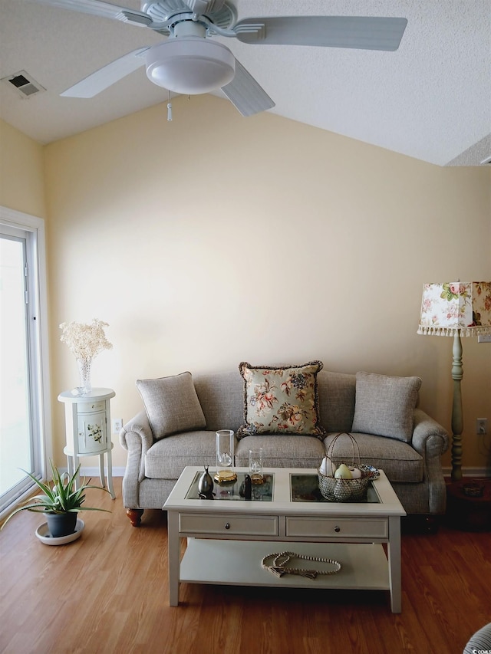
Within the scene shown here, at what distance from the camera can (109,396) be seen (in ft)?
12.1

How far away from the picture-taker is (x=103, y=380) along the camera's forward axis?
4184 millimetres

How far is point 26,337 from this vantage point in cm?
398

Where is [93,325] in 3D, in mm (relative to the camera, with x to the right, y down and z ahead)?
(-1060, -11, 3752)

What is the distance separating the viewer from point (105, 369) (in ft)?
13.7

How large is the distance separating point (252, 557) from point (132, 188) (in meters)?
2.77

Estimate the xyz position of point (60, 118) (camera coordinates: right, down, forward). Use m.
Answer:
(-1.28, -1.44, 3.71)

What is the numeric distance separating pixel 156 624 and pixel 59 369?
7.70 ft

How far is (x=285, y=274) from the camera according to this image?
4066 mm

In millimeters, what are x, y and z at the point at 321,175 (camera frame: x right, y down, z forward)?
(565, -1135, 4008)

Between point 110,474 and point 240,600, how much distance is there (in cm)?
157

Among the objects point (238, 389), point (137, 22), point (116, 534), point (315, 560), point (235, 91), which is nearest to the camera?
point (137, 22)

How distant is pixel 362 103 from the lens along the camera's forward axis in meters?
3.29

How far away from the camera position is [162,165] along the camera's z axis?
407 centimetres

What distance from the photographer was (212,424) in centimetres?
384

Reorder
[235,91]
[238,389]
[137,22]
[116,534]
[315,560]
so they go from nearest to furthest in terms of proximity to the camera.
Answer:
[137,22] → [235,91] → [315,560] → [116,534] → [238,389]

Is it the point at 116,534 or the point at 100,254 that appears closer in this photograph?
the point at 116,534

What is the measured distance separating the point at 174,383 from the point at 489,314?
2.07m

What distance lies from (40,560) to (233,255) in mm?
2384

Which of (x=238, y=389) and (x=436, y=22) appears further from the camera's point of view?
(x=238, y=389)

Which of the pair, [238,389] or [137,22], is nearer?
[137,22]

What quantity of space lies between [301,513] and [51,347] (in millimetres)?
2578

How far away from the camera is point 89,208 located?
412 cm
